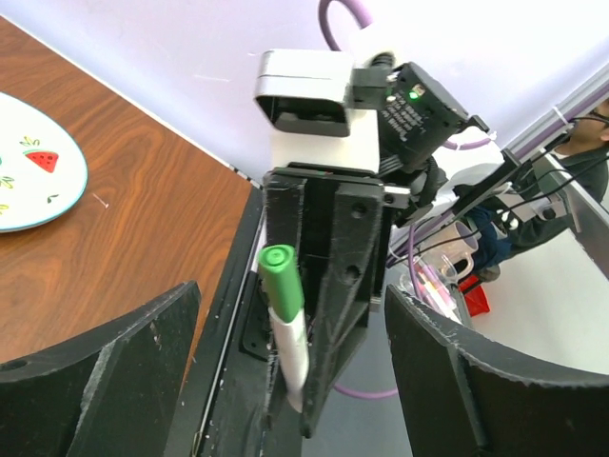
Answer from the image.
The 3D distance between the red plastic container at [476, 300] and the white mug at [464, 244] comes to 1930 millimeters.
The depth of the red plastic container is 2564 millimeters.
